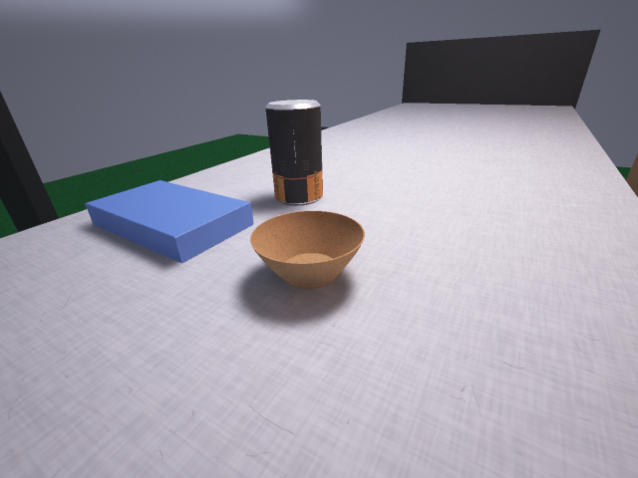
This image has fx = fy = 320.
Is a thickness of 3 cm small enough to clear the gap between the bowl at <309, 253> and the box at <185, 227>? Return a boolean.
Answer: true
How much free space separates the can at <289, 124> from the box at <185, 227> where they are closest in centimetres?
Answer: roughly 6 cm
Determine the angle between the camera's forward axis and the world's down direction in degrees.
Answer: roughly 62 deg
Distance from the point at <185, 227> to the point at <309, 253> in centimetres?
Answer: roughly 12 cm
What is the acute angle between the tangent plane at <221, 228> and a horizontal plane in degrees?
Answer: roughly 90 deg
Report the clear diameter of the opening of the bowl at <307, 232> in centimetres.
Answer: roughly 9 cm
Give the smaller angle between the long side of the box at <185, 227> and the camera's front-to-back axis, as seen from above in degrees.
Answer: roughly 56 deg
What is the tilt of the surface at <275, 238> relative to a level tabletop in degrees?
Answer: roughly 59 deg
